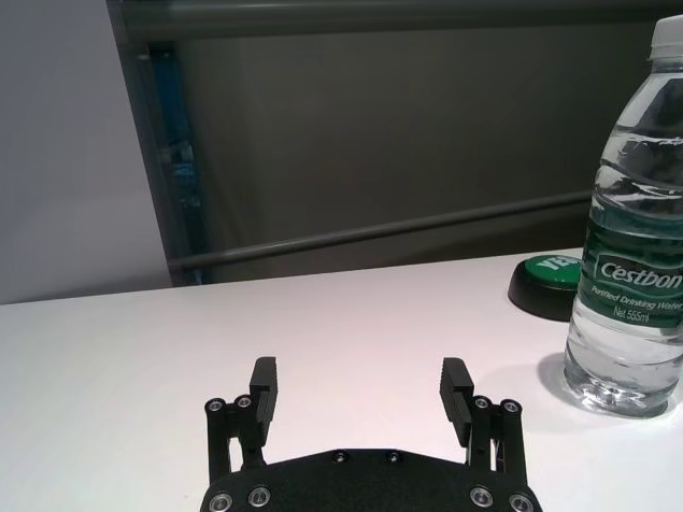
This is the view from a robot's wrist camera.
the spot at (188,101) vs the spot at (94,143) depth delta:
348mm
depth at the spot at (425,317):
394mm
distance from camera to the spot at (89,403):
305mm
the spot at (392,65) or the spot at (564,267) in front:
the spot at (564,267)
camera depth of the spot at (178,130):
798mm
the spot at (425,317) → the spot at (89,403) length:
282mm
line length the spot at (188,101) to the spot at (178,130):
58mm
